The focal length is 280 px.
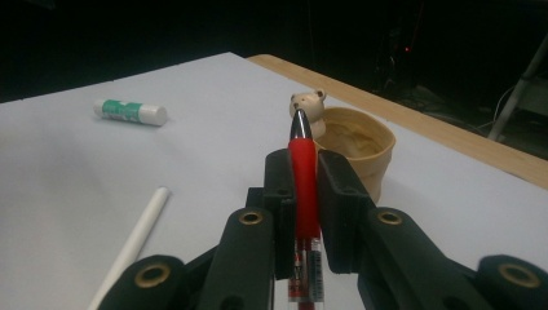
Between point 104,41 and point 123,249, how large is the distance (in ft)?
3.347

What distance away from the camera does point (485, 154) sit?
359 mm

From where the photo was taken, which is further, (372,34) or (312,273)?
(372,34)

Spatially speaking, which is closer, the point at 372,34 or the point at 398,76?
the point at 372,34

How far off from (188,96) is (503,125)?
5.160 feet

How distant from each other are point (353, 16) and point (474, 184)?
4.188 ft

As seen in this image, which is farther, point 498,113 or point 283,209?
point 498,113

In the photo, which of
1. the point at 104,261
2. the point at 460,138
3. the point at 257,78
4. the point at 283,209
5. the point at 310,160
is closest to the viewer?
the point at 283,209

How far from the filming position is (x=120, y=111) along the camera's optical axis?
0.364 meters

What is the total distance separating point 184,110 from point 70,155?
0.152 meters

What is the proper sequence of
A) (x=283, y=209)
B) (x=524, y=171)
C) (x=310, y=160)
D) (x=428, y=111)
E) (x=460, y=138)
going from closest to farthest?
(x=283, y=209), (x=310, y=160), (x=524, y=171), (x=460, y=138), (x=428, y=111)

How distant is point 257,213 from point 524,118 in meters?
2.140

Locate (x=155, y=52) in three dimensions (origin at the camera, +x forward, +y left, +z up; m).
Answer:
(1.115, 0.474, 0.410)

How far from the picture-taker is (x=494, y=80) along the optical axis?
4.624 ft

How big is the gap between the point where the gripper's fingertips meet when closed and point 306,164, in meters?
0.020

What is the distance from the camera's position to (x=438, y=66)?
5.589 feet

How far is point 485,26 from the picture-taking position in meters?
1.373

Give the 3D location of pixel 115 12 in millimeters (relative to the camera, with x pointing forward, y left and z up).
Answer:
(971, 554, 498)

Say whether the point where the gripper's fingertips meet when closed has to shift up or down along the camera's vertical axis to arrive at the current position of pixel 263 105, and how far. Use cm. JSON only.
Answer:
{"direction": "up", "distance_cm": 8.2}

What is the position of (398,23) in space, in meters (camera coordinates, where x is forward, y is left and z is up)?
(1.795, -0.799, 0.845)

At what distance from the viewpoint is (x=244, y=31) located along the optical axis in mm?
1337

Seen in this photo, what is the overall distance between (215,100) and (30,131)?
0.796 feet

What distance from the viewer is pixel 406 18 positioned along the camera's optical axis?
1792mm

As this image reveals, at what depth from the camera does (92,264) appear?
0.211m

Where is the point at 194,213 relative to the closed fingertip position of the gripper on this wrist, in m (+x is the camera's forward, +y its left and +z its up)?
(0.142, 0.081, -0.047)

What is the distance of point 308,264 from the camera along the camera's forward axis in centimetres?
8.0

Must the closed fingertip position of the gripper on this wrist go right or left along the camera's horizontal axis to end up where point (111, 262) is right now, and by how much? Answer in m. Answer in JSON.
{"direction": "left", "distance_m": 0.133}
